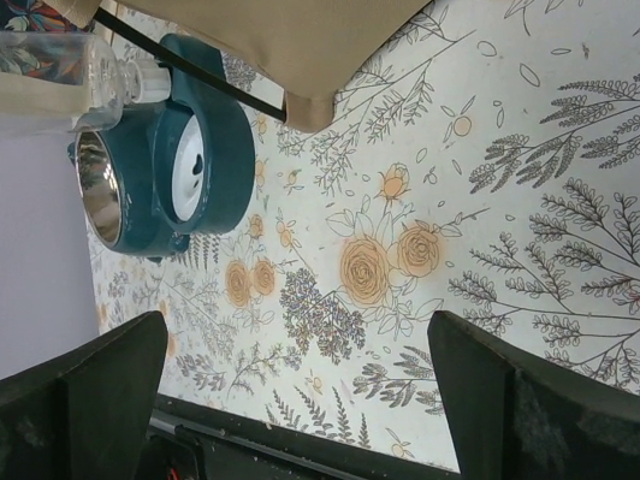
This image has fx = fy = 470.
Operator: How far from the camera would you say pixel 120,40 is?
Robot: 570 mm
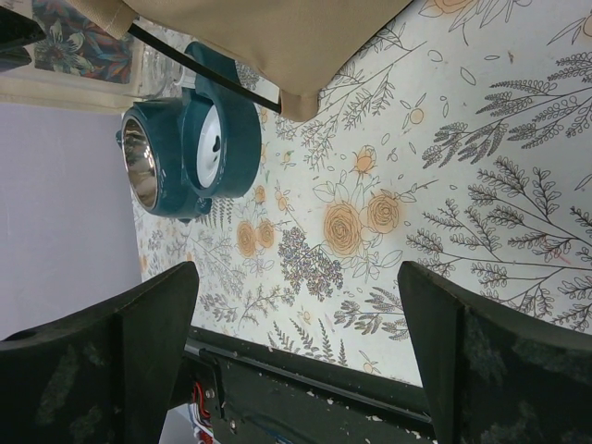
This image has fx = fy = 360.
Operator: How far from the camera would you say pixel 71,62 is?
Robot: 551 mm
